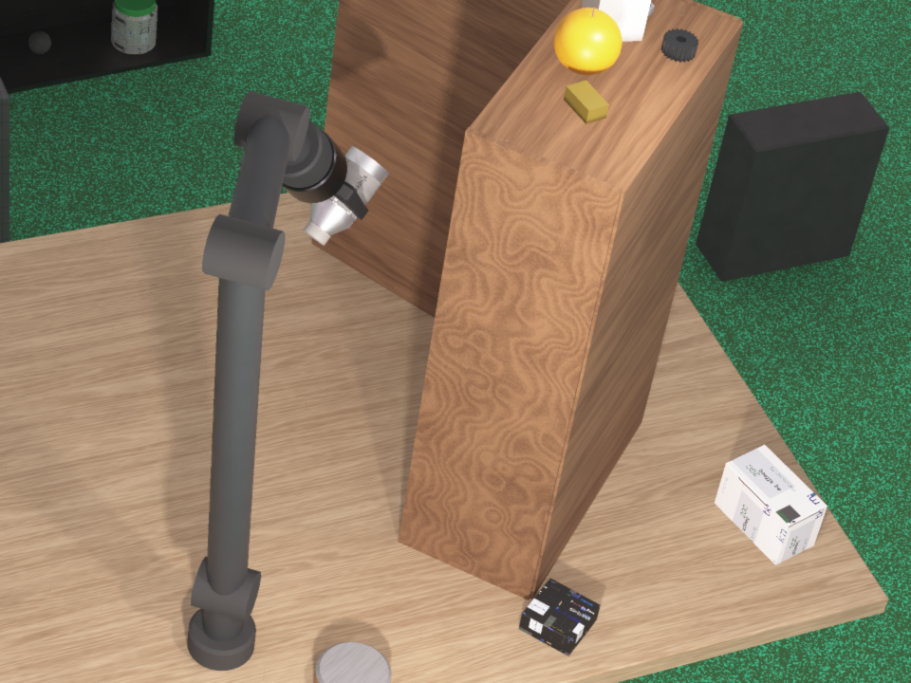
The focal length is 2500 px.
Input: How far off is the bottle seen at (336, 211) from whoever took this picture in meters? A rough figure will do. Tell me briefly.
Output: Maybe 2.8 meters.
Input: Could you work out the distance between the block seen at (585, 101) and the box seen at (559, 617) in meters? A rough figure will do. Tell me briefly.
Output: Close to 0.6 meters.
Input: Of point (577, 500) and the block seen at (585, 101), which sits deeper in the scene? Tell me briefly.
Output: Probably point (577, 500).
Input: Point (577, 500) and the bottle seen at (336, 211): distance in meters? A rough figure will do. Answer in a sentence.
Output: That's roughly 0.5 meters.
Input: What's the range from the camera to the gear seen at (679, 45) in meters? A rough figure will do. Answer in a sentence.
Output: That's 2.7 meters.
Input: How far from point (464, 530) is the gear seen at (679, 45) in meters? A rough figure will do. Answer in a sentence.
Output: I'd say 0.6 meters.
